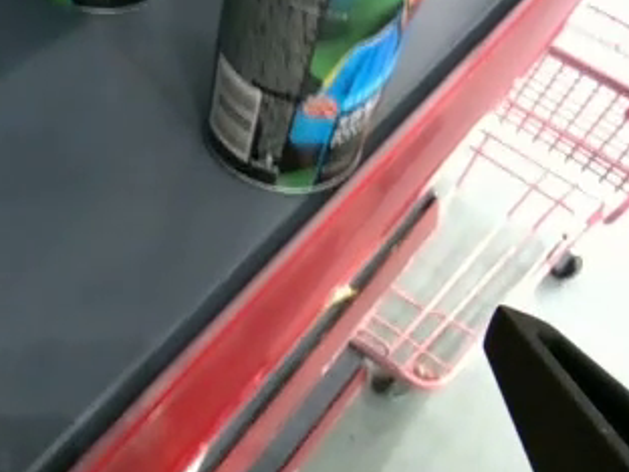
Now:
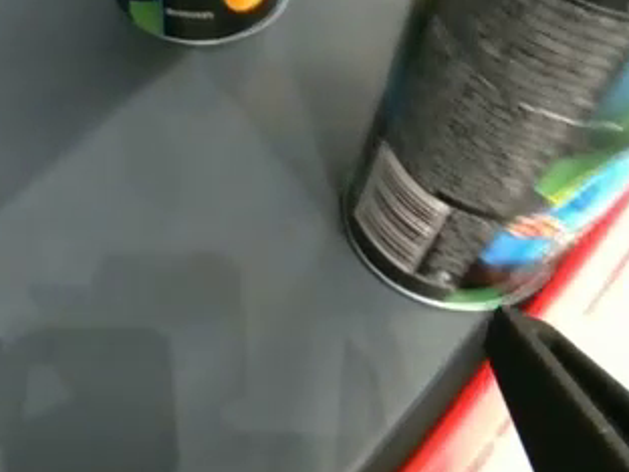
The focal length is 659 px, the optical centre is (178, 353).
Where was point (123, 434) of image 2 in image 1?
[30, 269]
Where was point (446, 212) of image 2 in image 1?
[260, 98]
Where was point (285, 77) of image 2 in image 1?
[163, 38]
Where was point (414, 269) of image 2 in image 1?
[249, 155]
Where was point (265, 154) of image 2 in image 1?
[146, 88]
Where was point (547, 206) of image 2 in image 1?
[320, 86]
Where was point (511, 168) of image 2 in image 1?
[292, 54]
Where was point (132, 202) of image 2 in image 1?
[42, 115]
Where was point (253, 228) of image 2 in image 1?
[135, 137]
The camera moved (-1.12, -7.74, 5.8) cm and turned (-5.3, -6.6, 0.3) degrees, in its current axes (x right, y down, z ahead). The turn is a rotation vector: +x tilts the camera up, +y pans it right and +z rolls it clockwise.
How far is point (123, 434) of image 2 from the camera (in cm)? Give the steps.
In image 1: (30, 269)
Lens distortion: small
Without the rotation = (30, 269) rotated by (5.3, 6.6, -0.3) degrees = (106, 209)
Disparity in y = 209 - 434 = -225 px
Pixels from centre = 209 - 353 = -144 px
Depth = (focal length * move down - pixels from centre * move ahead) / disparity = (659 * (-7.74) - (-144) * 5.8) / (-225) = (-5100.66 - (-835.2)) / (-225) = -4265.46 / (-225) = 19.0 cm
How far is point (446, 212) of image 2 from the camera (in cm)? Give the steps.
In image 1: (260, 98)
Lens distortion: small
Without the rotation = (260, 98) rotated by (5.3, 6.6, -0.3) degrees = (342, 18)
Disparity in y = 18 - 212 = -194 px
Pixels from centre = 18 - 353 = -335 px
Depth = (focal length * move down - pixels from centre * move ahead) / disparity = (659 * (-7.74) - (-335) * 5.8) / (-194) = (-5100.66 - (-1943)) / (-194) = -3157.66 / (-194) = 16.3 cm
